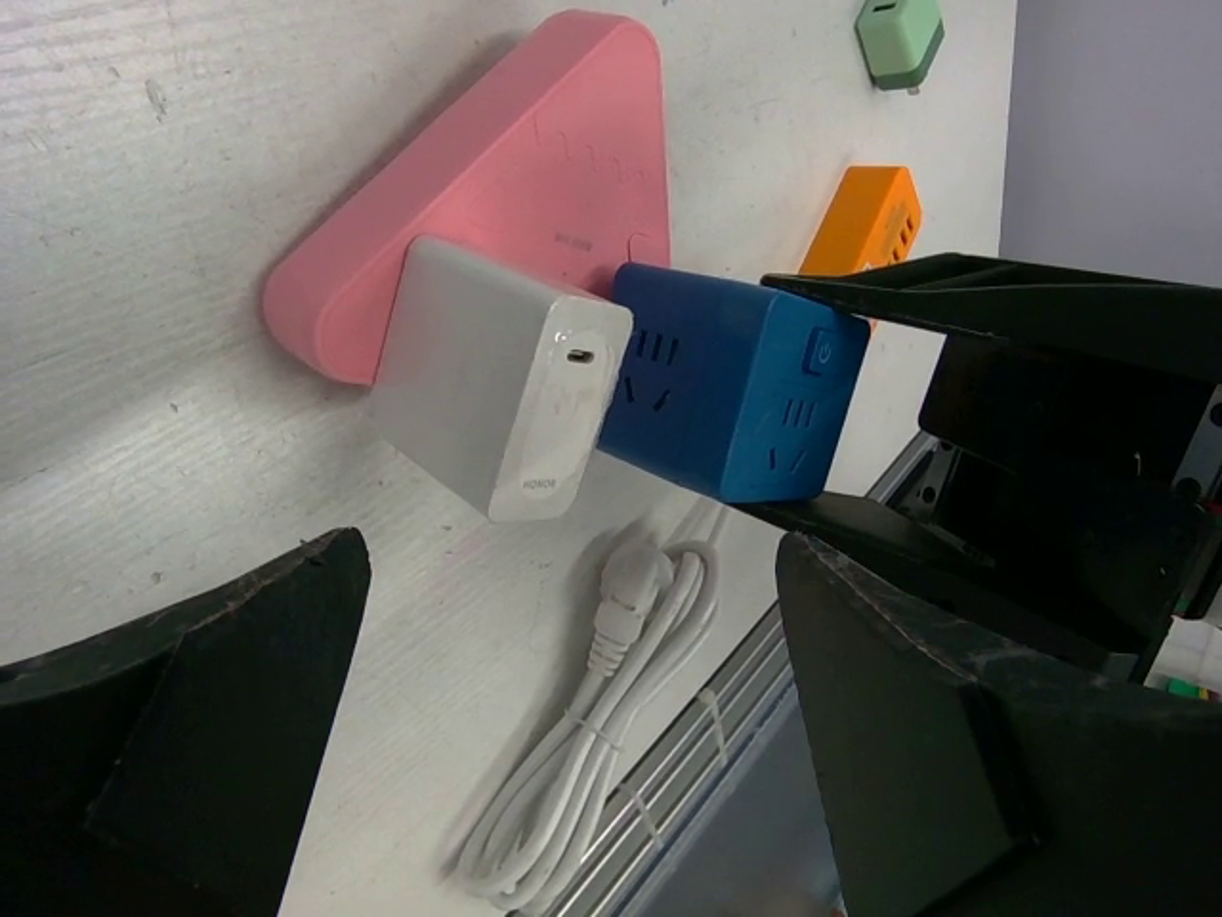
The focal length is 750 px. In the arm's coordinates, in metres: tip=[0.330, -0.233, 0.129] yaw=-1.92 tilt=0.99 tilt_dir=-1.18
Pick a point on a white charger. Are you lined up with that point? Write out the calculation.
White charger: at (499, 371)
Spot straight below the gripper: (452, 507)
Error right in the image ≈ 0.010 m
Error up in the image ≈ 0.031 m
Image right, in the arm's axes = (cos(yaw), sin(yaw)) = (cos(-1.92), sin(-1.92)) = (-0.342, -0.940)
Image up, in the arm's axes = (-sin(yaw), cos(yaw)) = (0.940, -0.342)
Move = error right · image right + error up · image up = 0.010 · (-0.342, -0.940) + 0.031 · (0.940, -0.342) = (0.026, -0.020) m
New position = tip + move = (0.330, -0.233) + (0.026, -0.020) = (0.356, -0.253) m
Length of the move = √(0.026² + (-0.020)²) = 0.033 m
Lined up (within 0.02 m)? 0.033 ≥ 0.02, so no
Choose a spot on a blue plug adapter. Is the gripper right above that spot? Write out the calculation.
Blue plug adapter: at (736, 371)
Spot straight below the gripper: (452, 507)
Error right in the image ≈ 0.073 m
Error up in the image ≈ 0.025 m
Image right, in the arm's axes = (cos(yaw), sin(yaw)) = (cos(-1.92), sin(-1.92)) = (-0.342, -0.940)
Image up, in the arm's axes = (-sin(yaw), cos(yaw)) = (0.940, -0.342)
Move = error right · image right + error up · image up = 0.073 · (-0.342, -0.940) + 0.025 · (0.940, -0.342) = (-0.001, -0.077) m
New position = tip + move = (0.330, -0.233) + (-0.001, -0.077) = (0.329, -0.310) m
Length of the move = √((-0.001)² + (-0.077)²) = 0.077 m
Lined up (within 0.02 m)? 0.077 ≥ 0.02, so no
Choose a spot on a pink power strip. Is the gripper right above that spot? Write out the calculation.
Pink power strip: at (537, 172)
Spot straight below the gripper: (452, 507)
Error right in the image ≈ 0.056 m
Error up in the image ≈ 0.078 m
Image right, in the arm's axes = (cos(yaw), sin(yaw)) = (cos(-1.92), sin(-1.92)) = (-0.342, -0.940)
Image up, in the arm's axes = (-sin(yaw), cos(yaw)) = (0.940, -0.342)
Move = error right · image right + error up · image up = 0.056 · (-0.342, -0.940) + 0.078 · (0.940, -0.342) = (0.054, -0.079) m
New position = tip + move = (0.330, -0.233) + (0.054, -0.079) = (0.384, -0.312) m
Length of the move = √(0.054² + (-0.079)²) = 0.096 m
Lined up (within 0.02 m)? 0.096 ≥ 0.02, so no
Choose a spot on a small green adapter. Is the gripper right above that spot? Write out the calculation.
Small green adapter: at (902, 33)
Spot straight below the gripper: (452, 507)
Error right in the image ≈ 0.324 m
Error up in the image ≈ 0.162 m
Image right, in the arm's axes = (cos(yaw), sin(yaw)) = (cos(-1.92), sin(-1.92)) = (-0.342, -0.940)
Image up, in the arm's axes = (-sin(yaw), cos(yaw)) = (0.940, -0.342)
Move = error right · image right + error up · image up = 0.324 · (-0.342, -0.940) + 0.162 · (0.940, -0.342) = (0.041, -0.360) m
New position = tip + move = (0.330, -0.233) + (0.041, -0.360) = (0.371, -0.593) m
Length of the move = √(0.041² + (-0.360)²) = 0.362 m
Lined up (within 0.02 m)? 0.362 ≥ 0.02, so no
